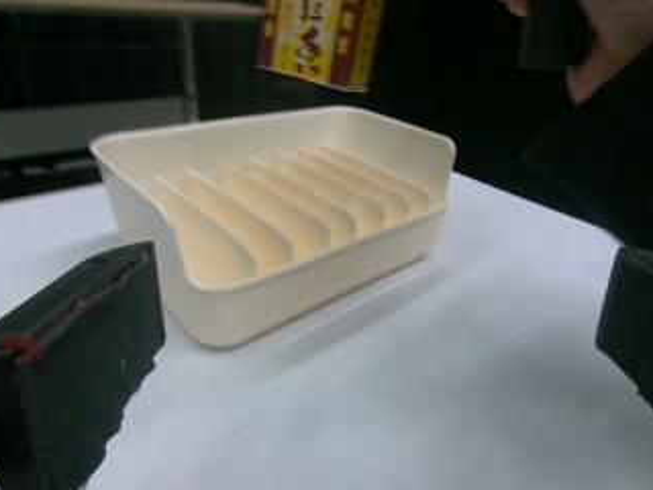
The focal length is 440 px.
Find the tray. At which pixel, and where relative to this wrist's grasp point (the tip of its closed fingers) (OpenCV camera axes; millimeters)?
[315, 262], offset (-20, 4, 146)

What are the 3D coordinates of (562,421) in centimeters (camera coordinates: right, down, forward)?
(12.5, 9.3, 23.0)

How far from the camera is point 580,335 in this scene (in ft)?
0.955

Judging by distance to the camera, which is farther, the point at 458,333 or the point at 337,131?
the point at 337,131

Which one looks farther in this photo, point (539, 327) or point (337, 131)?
point (337, 131)

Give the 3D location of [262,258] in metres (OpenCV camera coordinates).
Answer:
(-0.038, 0.008, 0.265)

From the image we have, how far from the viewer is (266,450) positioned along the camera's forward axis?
0.204 meters

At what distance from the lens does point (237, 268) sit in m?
0.248

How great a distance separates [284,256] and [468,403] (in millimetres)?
129

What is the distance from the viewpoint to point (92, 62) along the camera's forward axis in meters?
1.733

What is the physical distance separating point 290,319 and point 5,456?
231mm

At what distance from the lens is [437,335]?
0.282 meters

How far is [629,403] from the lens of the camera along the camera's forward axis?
244 millimetres

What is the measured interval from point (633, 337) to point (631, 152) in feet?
0.278

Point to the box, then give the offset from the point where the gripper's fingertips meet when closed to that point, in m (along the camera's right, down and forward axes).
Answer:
[319,39], offset (-0.017, -0.108, 0.105)

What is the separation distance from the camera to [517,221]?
1.443 ft

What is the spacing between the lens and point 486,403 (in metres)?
0.237

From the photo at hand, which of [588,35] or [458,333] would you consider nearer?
[588,35]

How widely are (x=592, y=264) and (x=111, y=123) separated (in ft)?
5.654
